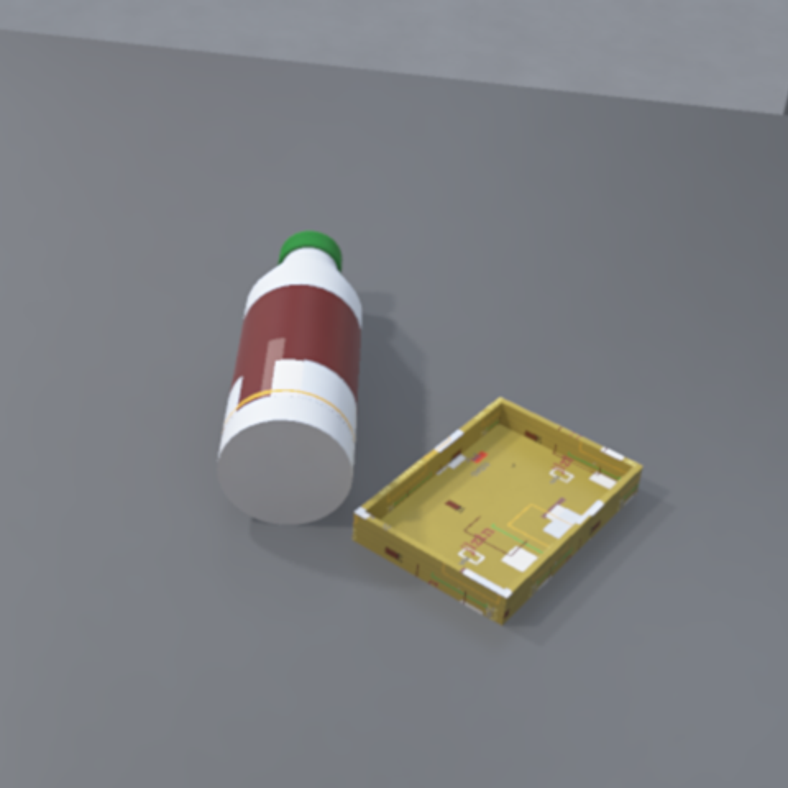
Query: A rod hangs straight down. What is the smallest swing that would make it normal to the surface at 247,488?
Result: 90°
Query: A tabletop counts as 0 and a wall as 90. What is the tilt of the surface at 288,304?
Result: 12°
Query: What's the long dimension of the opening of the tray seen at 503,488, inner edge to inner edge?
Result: 3.8 in
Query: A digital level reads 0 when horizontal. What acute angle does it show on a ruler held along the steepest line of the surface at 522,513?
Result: 0°
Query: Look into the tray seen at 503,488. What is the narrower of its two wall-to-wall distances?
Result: 2.5 in
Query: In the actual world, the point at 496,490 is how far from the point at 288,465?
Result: 3.6 in
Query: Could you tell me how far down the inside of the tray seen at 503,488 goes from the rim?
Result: 0.5 in
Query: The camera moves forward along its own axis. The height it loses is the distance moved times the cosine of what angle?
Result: 54°
